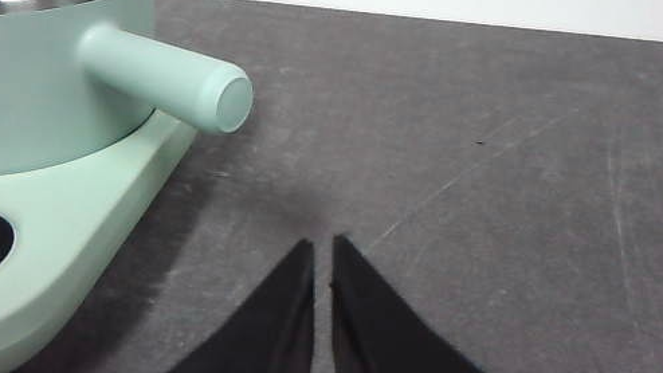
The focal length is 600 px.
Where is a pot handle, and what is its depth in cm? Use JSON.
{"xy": [200, 89], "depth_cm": 24.8}
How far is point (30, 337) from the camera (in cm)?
22.9
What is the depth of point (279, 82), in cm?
53.6
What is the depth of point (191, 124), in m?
0.257
